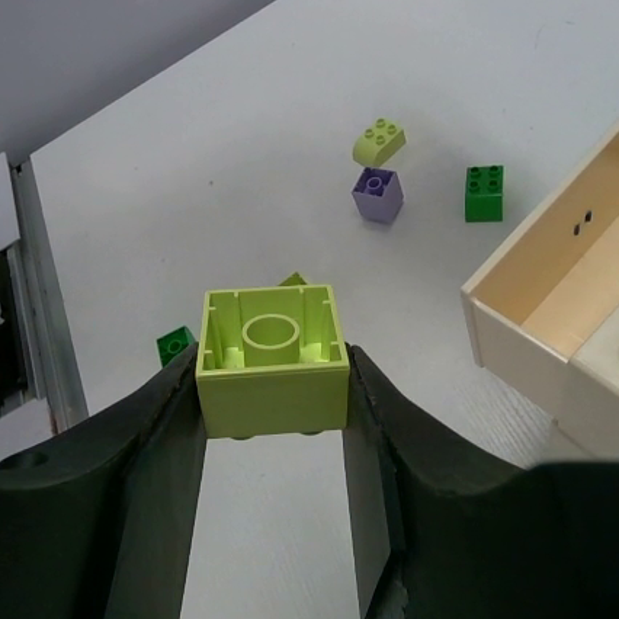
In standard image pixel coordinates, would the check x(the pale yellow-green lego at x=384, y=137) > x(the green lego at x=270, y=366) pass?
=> Yes.
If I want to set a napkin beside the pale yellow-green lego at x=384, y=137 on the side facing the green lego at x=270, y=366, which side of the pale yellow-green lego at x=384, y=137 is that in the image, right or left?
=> Left.
